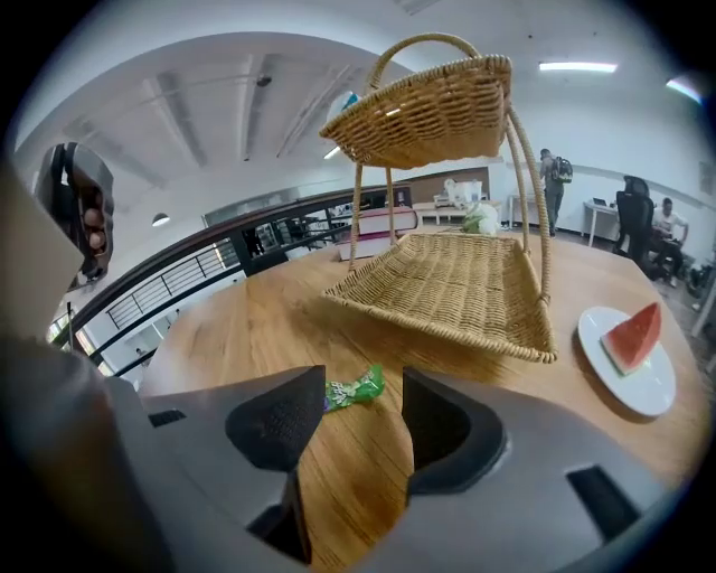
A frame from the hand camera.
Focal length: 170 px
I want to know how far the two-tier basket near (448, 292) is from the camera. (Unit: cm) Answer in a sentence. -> Along the camera's viewing axis, the two-tier basket near (448, 292) is 20.4 cm out.
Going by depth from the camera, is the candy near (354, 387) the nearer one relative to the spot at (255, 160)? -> Yes
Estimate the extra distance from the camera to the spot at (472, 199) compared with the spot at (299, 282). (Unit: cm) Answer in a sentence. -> The spot at (472, 199) is farther from the camera than the spot at (299, 282) by 86.4 cm.
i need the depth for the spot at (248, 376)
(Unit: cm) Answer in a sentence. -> In this image, the depth of the spot at (248, 376) is roughly 17.1 cm.
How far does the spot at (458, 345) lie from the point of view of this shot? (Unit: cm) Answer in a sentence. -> Looking through the camera, the spot at (458, 345) is about 16.0 cm away.
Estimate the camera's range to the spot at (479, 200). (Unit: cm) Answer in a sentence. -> The spot at (479, 200) is at a depth of 127.6 cm.
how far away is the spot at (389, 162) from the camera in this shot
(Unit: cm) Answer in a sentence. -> The estimated depth of the spot at (389, 162) from the camera is 16.0 cm.
